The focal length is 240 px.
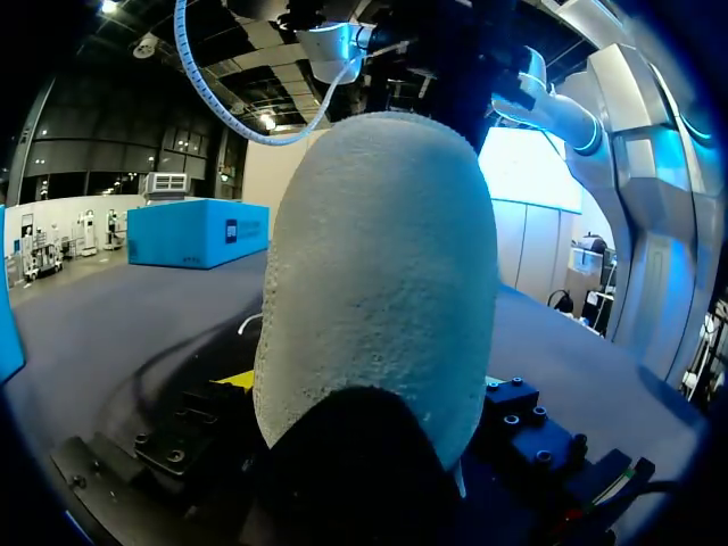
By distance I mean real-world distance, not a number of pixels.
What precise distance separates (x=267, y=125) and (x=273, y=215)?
466.7 cm

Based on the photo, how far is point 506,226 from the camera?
2.050 metres

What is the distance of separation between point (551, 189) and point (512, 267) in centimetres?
97.7

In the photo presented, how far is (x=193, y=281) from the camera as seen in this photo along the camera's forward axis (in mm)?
331

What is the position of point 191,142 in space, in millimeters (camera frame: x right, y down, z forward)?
(-4220, -3359, 4112)

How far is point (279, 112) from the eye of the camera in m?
4.840

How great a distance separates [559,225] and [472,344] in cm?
279.7

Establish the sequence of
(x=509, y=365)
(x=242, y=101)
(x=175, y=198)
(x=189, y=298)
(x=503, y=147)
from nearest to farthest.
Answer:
(x=509, y=365)
(x=189, y=298)
(x=503, y=147)
(x=175, y=198)
(x=242, y=101)

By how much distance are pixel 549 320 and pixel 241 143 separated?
7.053m

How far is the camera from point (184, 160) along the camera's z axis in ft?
13.555

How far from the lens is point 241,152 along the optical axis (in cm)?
523.9

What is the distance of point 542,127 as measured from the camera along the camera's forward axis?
33.4 centimetres

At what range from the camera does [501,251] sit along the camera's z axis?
2119 millimetres

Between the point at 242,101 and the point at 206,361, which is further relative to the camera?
the point at 242,101

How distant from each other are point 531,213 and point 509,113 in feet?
7.207

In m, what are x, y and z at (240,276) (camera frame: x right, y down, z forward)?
(-0.213, -0.003, 0.384)

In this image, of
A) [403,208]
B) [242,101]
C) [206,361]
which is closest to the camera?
[403,208]

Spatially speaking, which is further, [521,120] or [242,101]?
[242,101]

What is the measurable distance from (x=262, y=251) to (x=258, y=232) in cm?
6.0

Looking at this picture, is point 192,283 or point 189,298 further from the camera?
point 192,283

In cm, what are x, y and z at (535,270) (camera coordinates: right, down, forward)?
(182.9, -8.8, 207.0)

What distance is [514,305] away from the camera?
337 mm

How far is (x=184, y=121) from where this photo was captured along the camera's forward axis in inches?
143.60
